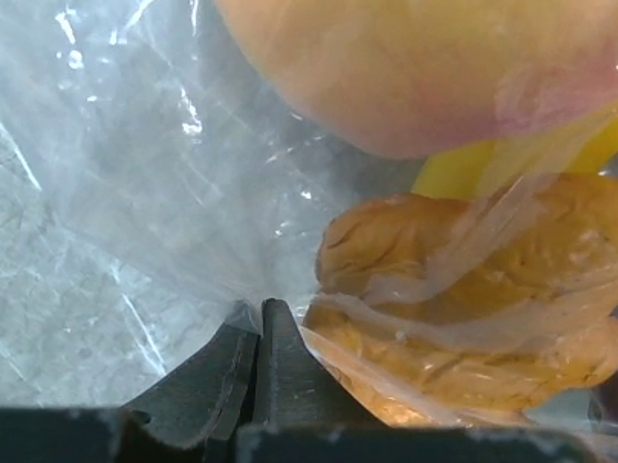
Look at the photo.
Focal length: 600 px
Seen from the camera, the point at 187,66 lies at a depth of 163 millimetres.
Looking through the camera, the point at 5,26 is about 161 millimetres away.
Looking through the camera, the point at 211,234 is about 198 millimetres away.
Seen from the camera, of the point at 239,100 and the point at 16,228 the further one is the point at 16,228.
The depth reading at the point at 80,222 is 198 millimetres.
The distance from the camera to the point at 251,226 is 196 millimetres.
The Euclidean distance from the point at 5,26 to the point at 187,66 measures 51 millimetres.
